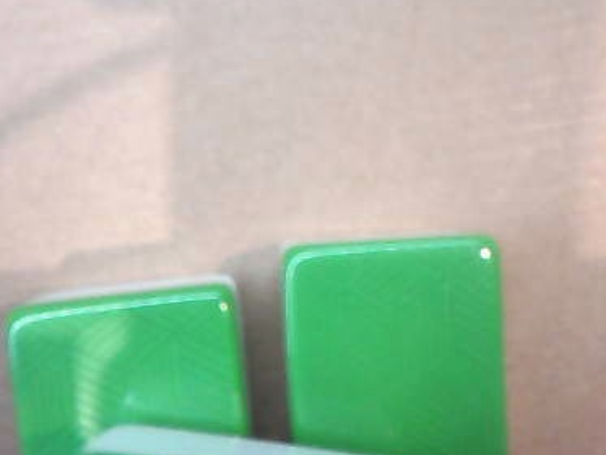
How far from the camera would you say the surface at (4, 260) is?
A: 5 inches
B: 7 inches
A: 5 inches
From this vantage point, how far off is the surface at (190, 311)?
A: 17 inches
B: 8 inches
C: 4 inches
C: 4 inches
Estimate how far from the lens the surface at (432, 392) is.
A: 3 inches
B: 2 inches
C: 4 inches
C: 4 inches
